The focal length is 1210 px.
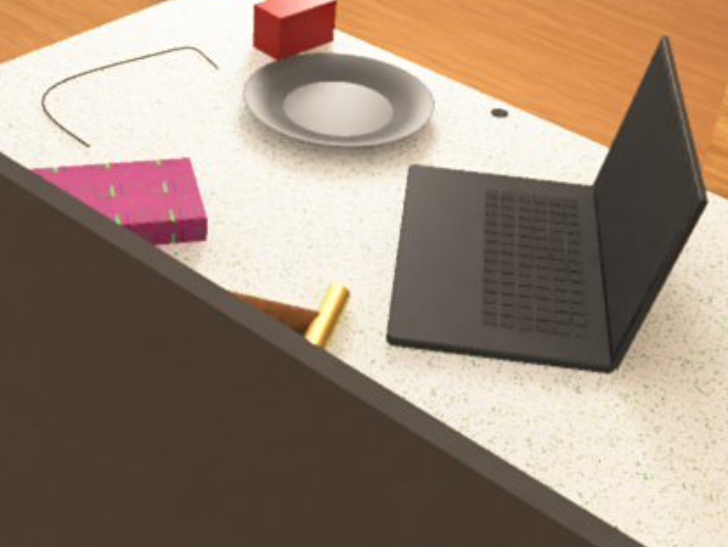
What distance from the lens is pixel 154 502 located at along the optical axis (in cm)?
101.6

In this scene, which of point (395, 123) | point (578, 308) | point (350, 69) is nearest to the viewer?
point (578, 308)

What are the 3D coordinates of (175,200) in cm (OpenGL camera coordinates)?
(-21.4, 8.3, -137.0)

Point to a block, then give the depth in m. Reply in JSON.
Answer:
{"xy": [294, 23], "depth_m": 1.717}

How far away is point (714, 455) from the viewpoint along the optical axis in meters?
1.16

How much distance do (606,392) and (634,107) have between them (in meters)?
0.37

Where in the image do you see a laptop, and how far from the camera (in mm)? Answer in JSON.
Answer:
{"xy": [550, 245], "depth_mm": 1392}

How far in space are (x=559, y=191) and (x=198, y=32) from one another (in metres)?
0.62

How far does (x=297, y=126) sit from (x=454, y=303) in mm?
404

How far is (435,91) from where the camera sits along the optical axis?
5.562 ft

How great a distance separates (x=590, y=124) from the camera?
2.90m

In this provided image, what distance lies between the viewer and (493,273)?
1339 mm

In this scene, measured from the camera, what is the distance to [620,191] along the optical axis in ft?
4.50

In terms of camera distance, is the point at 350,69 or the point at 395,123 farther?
the point at 350,69

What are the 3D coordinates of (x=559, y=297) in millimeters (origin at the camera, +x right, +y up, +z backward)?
(211, -26, -1313)

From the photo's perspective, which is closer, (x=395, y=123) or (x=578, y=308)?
(x=578, y=308)

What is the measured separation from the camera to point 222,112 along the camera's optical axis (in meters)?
1.60

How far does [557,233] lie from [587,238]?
3.4 cm

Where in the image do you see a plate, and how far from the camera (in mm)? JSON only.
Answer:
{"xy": [339, 98], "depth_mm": 1649}

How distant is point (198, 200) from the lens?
1.37 m
